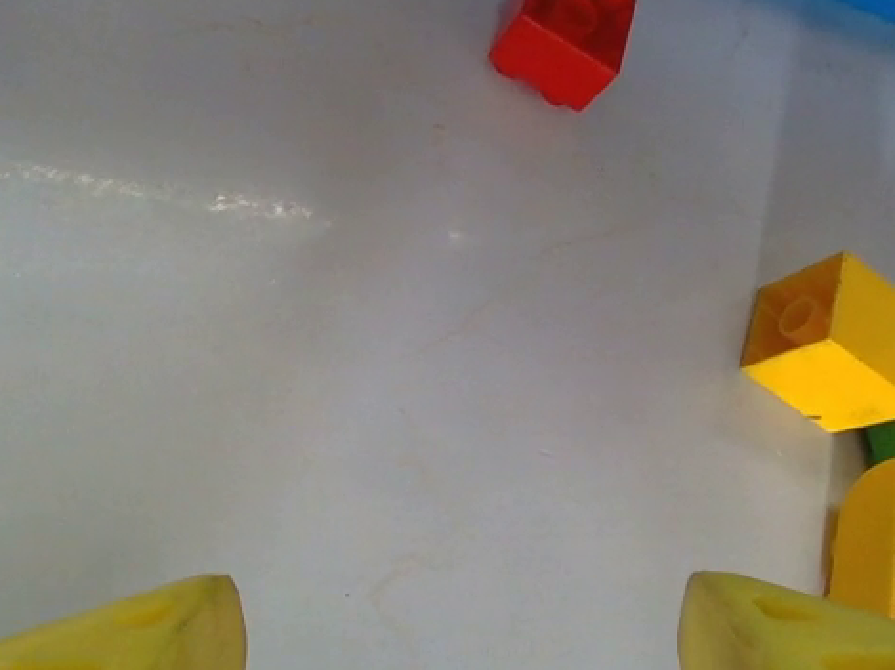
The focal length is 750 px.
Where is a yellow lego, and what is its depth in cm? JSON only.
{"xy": [840, 344], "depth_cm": 19.3}
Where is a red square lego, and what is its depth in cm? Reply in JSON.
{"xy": [565, 23], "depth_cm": 19.8}
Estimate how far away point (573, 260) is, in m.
0.205
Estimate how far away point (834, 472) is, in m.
0.222
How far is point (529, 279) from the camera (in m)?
0.197
